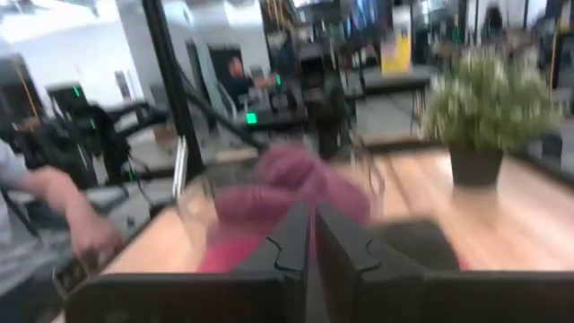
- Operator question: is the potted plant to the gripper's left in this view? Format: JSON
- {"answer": false}
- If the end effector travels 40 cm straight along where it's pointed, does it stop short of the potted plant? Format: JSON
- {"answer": false}
